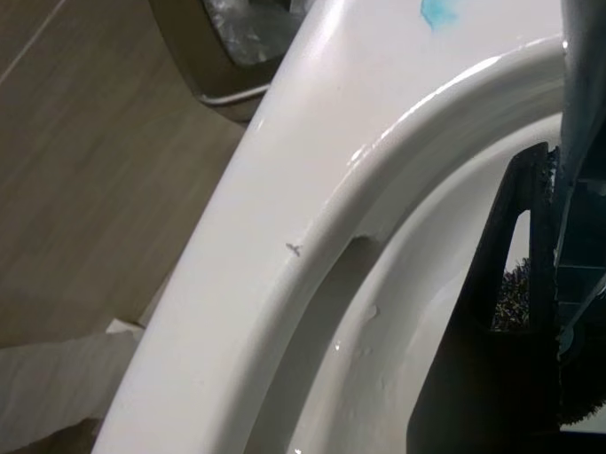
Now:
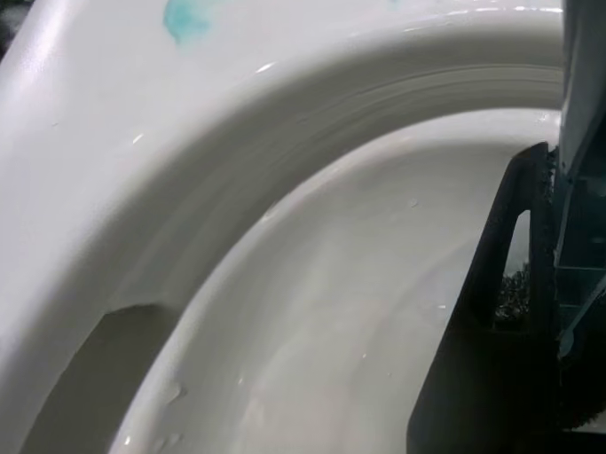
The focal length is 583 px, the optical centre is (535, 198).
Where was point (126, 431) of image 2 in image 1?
[337, 339]
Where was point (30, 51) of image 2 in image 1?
[318, 30]
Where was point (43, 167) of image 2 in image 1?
[327, 118]
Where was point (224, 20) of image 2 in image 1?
[468, 14]
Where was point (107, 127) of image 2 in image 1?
[375, 91]
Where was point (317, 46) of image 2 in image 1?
[541, 39]
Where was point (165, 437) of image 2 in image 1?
[362, 348]
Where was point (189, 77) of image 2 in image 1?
[439, 56]
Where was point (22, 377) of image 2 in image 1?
[304, 277]
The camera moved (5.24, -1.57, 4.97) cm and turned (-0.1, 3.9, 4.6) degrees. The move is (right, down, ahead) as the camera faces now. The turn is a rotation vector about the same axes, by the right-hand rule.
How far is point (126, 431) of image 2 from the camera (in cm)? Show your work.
Match in image 1: (337, 339)
Lens distortion: small
Corrected for the turn = (337, 339) rotated by (0.1, -3.9, -4.6) degrees = (304, 359)
Shift in x = 304 − 126 = 178 px
Pixels from centre = 304 − 535 = -231 px
Depth = (focal length × move right − pixels from centre × move ahead) ÷ shift = (583 × 5.24 − (-231) × 4.97) ÷ 178 = (3054.92 − (-1148.07)) ÷ 178 = 4202.99 ÷ 178 = 23.6 cm
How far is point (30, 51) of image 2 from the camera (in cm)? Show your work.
Match in image 1: (318, 30)
Lens distortion: too large to triangulate
Estimated depth ≈ 19.2 cm
